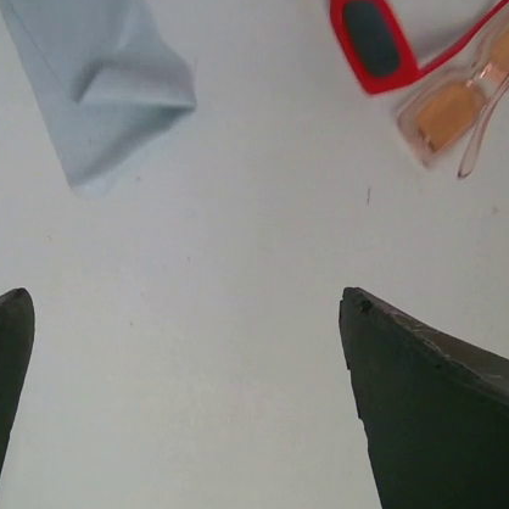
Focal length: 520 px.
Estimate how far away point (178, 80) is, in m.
0.304
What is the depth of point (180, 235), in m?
0.315
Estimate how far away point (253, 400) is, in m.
0.339
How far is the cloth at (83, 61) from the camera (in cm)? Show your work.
Actual size ~ 7.8 cm
Edge pixels: (30, 82), (158, 32)
Apparent size = sqrt((158 - 30)**2 + (82 - 32)**2) = 137 px
Distance from the camera = focal length * actual size / apparent size = 520 * 7.8 / 137 = 29.6 cm
